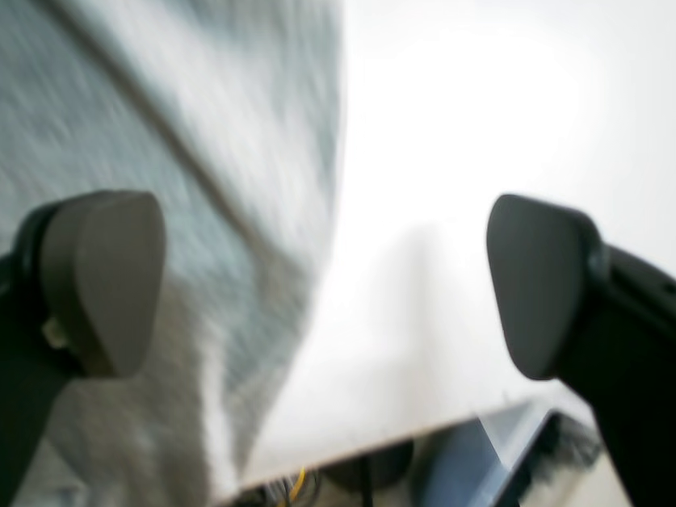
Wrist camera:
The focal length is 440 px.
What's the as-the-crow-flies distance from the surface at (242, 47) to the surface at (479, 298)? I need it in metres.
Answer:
They're about 0.109 m apart.
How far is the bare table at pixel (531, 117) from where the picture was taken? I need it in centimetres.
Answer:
Roughly 14.0 cm from the viewpoint.
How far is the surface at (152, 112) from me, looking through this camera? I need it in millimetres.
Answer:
It's about 136 mm away.
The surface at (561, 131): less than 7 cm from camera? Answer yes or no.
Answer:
No
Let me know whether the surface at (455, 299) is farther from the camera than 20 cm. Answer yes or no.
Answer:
No
